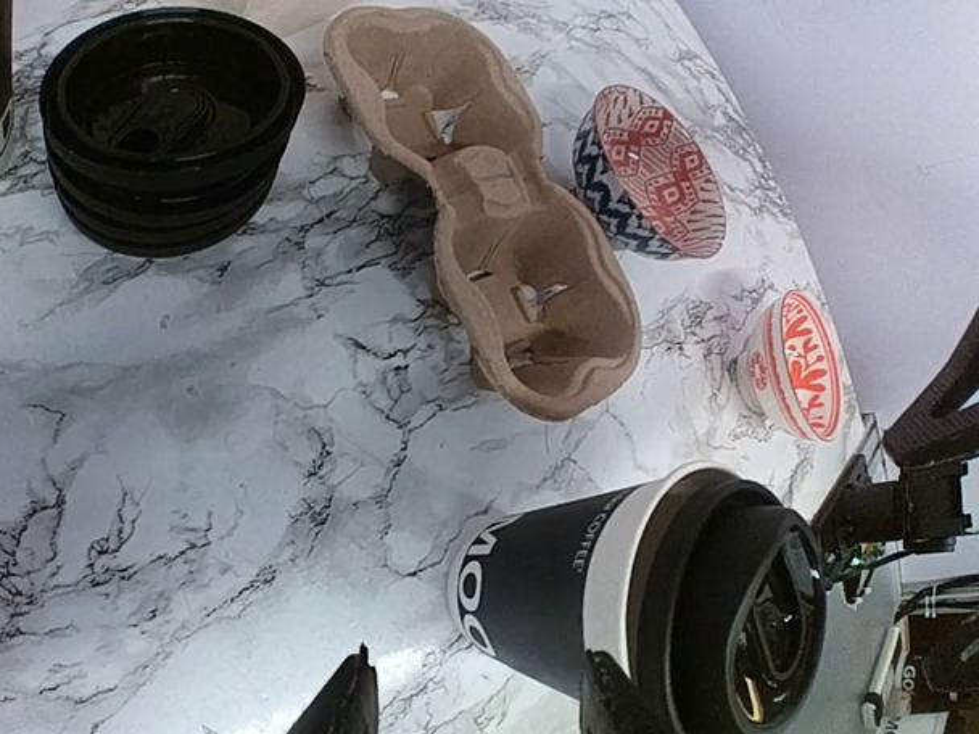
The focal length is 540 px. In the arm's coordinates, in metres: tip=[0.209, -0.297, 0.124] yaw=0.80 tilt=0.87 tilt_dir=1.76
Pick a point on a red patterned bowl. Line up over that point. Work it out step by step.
Red patterned bowl: at (794, 403)
Spot straight below the gripper: (306, 605)
Offset right in the image: about 0.289 m
Offset up in the image: about 0.098 m
Image right, in the arm's axes = (cos(yaw), sin(yaw)) = (cos(0.80), sin(0.80)) = (0.697, 0.717)
Image up, in the arm's axes = (-sin(yaw), cos(yaw)) = (-0.717, 0.697)
Move = offset right * image right + offset up * image up = 0.289 * (0.697, 0.717) + 0.098 * (-0.717, 0.697) = (0.131, 0.276) m
Goal = tip + move = (0.209, -0.297) + (0.131, 0.276) = (0.340, -0.021) m
Length of the move = sqrt(0.131^2 + 0.276^2) = 0.306 m
Lined up already (within 0.02 m)? 0.306 >= 0.02, so no
